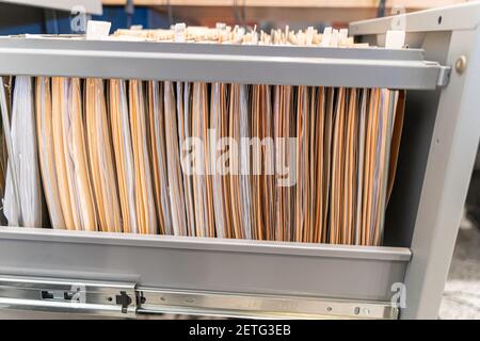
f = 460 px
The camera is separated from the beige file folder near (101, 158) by fifty-two centimetres.
